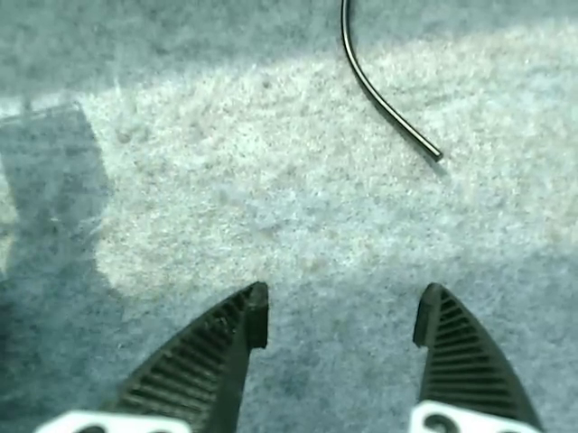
depth reading for the point at 149,141	5.9in
the point at 561,215 z-depth	5.6in
the point at 98,302 camera range	5.5in
3D distance between the point at 80,289 and the point at 149,141	2.3in
distance from camera to the point at 191,278	5.6in
